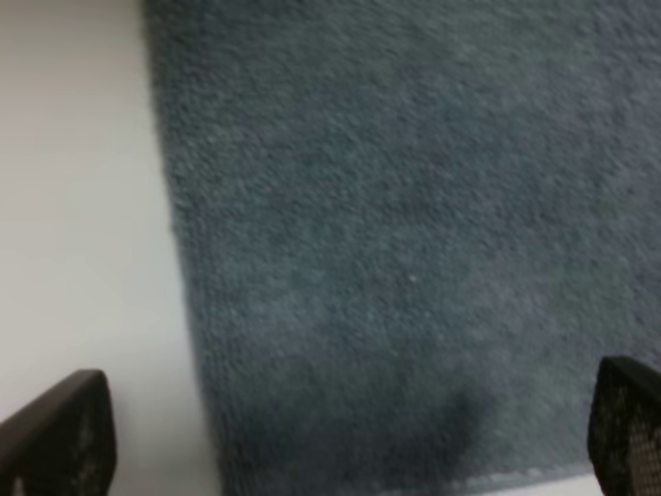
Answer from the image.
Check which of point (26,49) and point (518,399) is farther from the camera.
Point (518,399)

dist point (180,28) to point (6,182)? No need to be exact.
About 5 centimeters

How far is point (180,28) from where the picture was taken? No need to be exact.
About 14 centimeters

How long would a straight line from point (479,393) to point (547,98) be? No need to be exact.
About 8 centimeters

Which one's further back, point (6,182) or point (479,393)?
Point (479,393)

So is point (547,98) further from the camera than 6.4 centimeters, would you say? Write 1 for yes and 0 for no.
1

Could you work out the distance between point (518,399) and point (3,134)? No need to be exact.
About 14 centimeters

